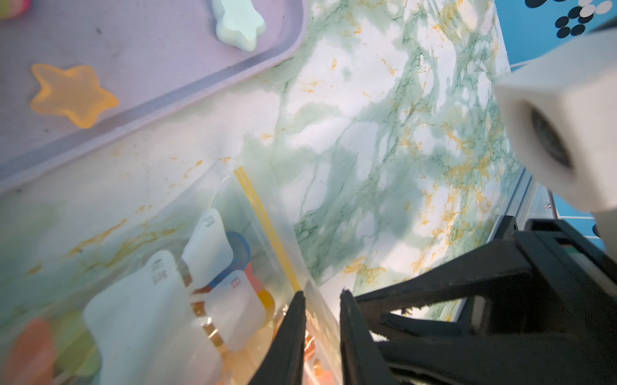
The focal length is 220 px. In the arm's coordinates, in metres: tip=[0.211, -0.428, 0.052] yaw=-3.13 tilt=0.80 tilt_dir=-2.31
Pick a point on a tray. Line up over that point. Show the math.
Tray: pixel (159, 59)
Going straight down, the gripper lands at: (319, 302)
Offset right in the image ≈ -0.063 m
Offset up in the image ≈ 0.100 m
Image right, in the arm's axes = (cos(yaw), sin(yaw)) = (cos(-3.13), sin(-3.13)) = (-1.000, -0.012)
Image up, in the arm's axes = (-sin(yaw), cos(yaw)) = (0.012, -1.000)
Move = offset right · image right + offset up · image up = -0.063 · (-1.000, -0.012) + 0.100 · (0.012, -1.000) = (0.064, -0.099) m
Goal = tip + move = (0.211, -0.428) + (0.064, -0.099) = (0.275, -0.527) m
Distance to move = √(0.064² + (-0.099)²) = 0.118 m
Lined up before the move (within 0.02 m)? 0.118 ≥ 0.02, so no
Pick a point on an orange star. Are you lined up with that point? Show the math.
Orange star: pixel (71, 95)
Going straight down, the gripper lands at: (319, 302)
Offset right in the image ≈ -0.086 m
Offset up in the image ≈ 0.077 m
Image right, in the arm's axes = (cos(yaw), sin(yaw)) = (cos(-3.13), sin(-3.13)) = (-1.000, -0.012)
Image up, in the arm's axes = (-sin(yaw), cos(yaw)) = (0.012, -1.000)
Move = offset right · image right + offset up · image up = -0.086 · (-1.000, -0.012) + 0.077 · (0.012, -1.000) = (0.087, -0.076) m
Goal = tip + move = (0.211, -0.428) + (0.087, -0.076) = (0.298, -0.504) m
Distance to move = √(0.087² + (-0.076)²) = 0.116 m
Lined up (within 0.02 m)? 0.116 ≥ 0.02, so no
